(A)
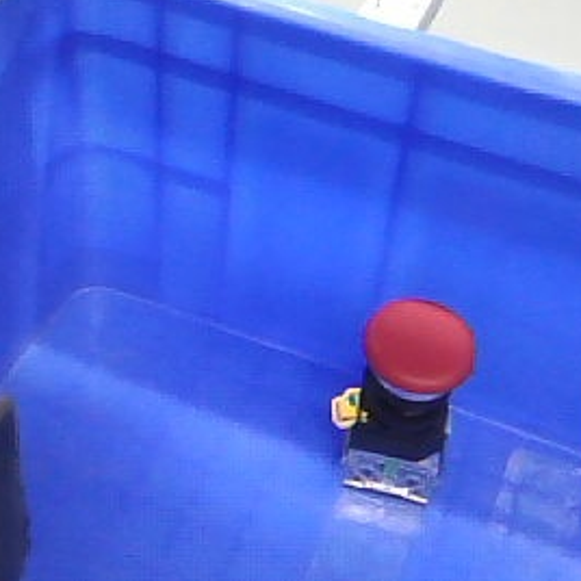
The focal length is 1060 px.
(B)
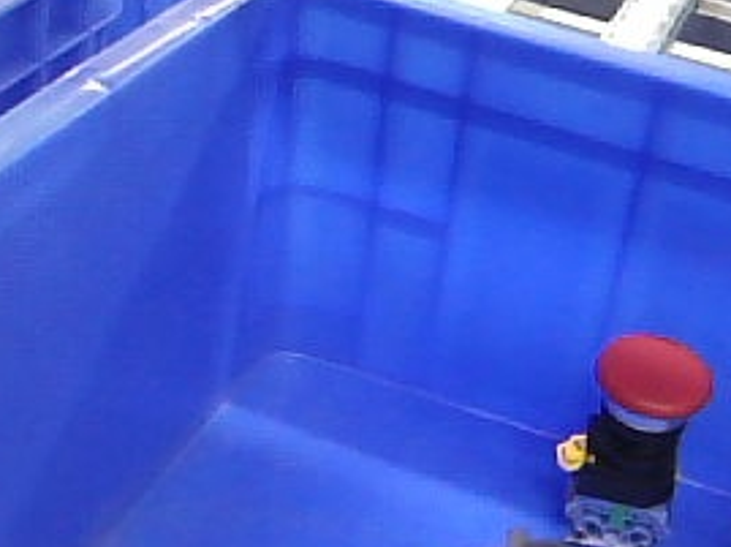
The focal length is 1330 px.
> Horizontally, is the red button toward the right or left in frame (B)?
Right
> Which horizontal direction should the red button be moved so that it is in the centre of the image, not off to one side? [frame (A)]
Left
